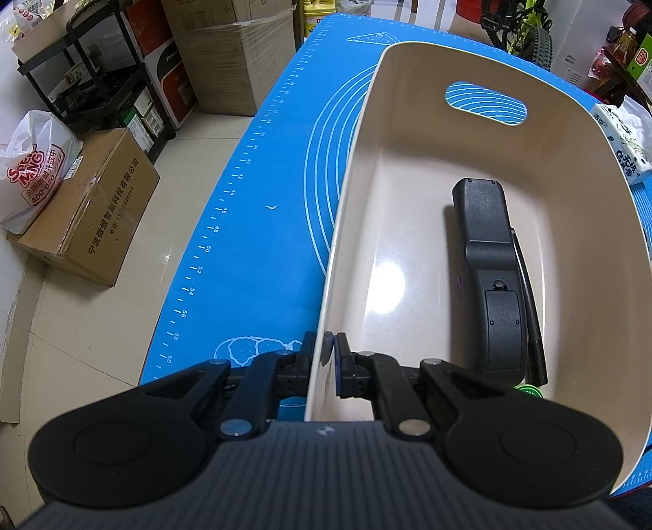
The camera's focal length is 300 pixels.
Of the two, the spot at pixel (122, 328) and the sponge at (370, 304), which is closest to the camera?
not in frame
